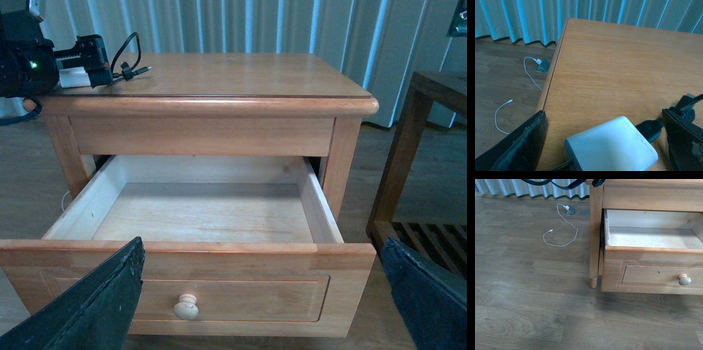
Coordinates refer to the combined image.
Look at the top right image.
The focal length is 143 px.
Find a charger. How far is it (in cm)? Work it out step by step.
Pixel: (610, 147)
Opposite edges: (564, 143), (649, 143)
Apparent size = 649 − 564 = 85 px
True size ≈ 5.7 cm
Depth = focal length × true size ÷ apparent size = 143 × 5.7 ÷ 85 = 9.6 cm
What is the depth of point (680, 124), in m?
0.080
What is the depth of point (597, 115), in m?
0.134
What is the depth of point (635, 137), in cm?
9.8
